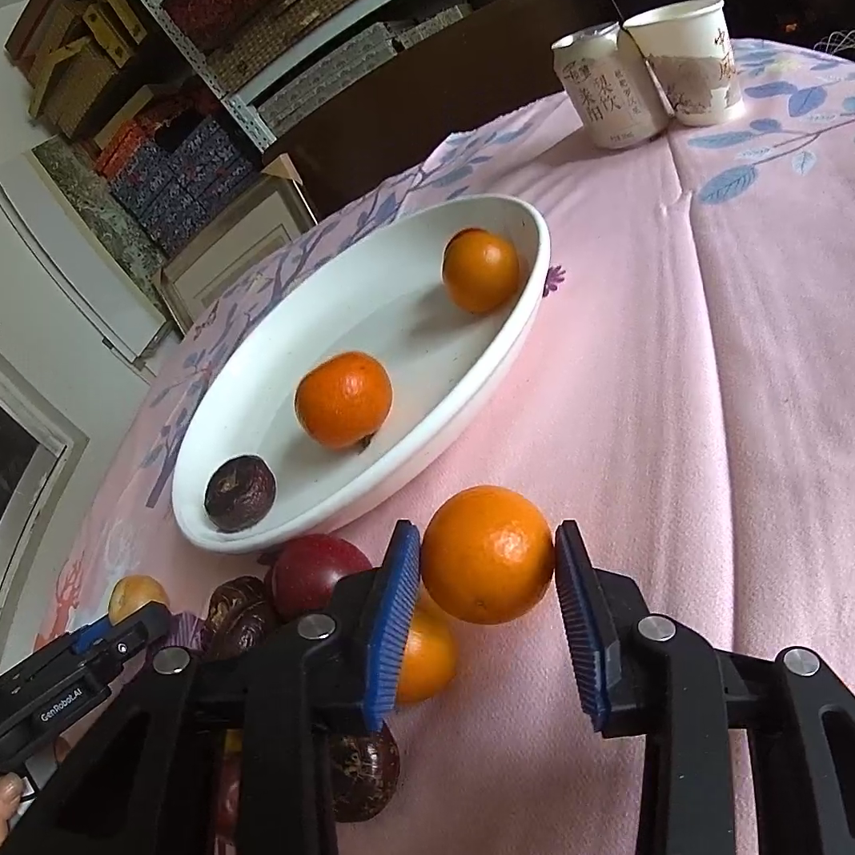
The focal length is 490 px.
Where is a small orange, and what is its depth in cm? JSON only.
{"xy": [345, 397], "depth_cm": 19.8}
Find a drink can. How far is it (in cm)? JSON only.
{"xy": [607, 79], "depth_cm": 27.2}
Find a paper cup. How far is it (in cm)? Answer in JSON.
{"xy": [683, 39], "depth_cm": 22.6}
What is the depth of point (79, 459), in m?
1.015
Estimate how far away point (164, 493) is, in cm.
33.8
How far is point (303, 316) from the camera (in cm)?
34.5
